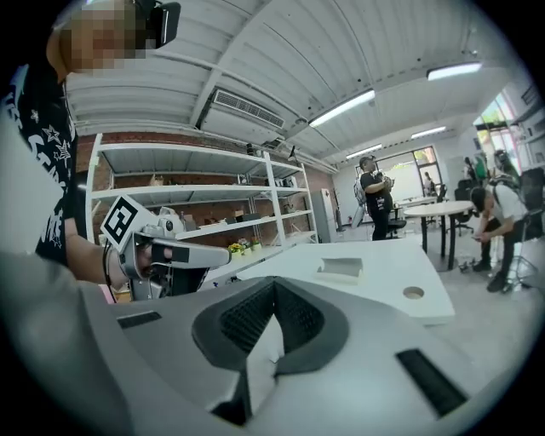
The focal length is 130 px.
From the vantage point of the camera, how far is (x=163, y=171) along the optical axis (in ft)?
4.38

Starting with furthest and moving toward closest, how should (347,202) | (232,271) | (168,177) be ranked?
(347,202) → (168,177) → (232,271)

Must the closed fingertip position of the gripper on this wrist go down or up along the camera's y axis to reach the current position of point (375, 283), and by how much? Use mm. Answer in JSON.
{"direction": "down", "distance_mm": 160}

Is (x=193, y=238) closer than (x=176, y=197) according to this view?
No

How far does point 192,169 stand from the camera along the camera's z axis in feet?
5.17

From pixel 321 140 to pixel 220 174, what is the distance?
3010 millimetres

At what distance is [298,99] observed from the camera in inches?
69.37

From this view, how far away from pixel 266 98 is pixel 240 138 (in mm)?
845

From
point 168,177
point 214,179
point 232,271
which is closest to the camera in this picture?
point 232,271

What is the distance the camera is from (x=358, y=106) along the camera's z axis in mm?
1901

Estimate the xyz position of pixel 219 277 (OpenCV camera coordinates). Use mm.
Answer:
(-540, 616, 1145)

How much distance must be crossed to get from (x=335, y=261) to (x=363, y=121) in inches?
145.65

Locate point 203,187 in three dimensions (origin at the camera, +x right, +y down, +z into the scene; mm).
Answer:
(-708, -273, 1178)

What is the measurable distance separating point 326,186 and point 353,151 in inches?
68.88

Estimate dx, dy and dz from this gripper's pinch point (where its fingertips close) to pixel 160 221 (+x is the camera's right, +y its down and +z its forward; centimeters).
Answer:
(-18.0, -4.2, 6.5)

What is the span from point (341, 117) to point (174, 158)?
327.2 cm

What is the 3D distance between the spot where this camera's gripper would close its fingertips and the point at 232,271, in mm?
1286

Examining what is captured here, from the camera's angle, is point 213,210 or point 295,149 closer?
point 213,210

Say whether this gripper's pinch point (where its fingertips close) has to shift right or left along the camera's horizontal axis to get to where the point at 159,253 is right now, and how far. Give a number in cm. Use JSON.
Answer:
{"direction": "left", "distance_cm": 14.1}

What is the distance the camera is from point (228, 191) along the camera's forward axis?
56.28 inches

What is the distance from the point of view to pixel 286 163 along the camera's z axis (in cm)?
329.4

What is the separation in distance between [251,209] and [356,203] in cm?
496.3

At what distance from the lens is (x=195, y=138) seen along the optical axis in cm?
172.6

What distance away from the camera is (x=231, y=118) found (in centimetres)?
162.3

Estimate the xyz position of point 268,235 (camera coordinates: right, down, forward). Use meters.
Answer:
(-0.101, 0.401, 2.494)

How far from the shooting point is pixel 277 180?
93.08 inches

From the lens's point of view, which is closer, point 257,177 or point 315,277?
point 315,277
